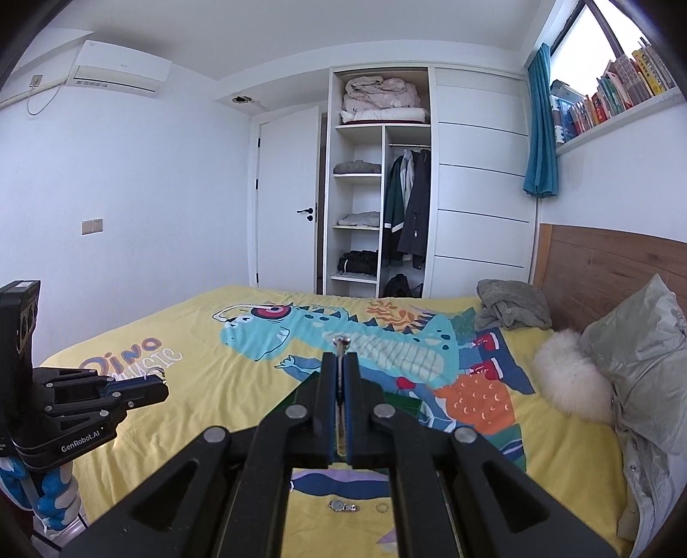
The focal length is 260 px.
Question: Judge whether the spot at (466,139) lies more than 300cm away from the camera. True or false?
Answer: False.

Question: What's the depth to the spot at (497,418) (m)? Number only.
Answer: 0.461

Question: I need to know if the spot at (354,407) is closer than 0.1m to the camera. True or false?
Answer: True.

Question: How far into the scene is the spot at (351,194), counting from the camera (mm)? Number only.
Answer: 2189

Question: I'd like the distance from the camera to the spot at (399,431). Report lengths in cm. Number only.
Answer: 6.8

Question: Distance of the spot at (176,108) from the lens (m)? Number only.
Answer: 1.489

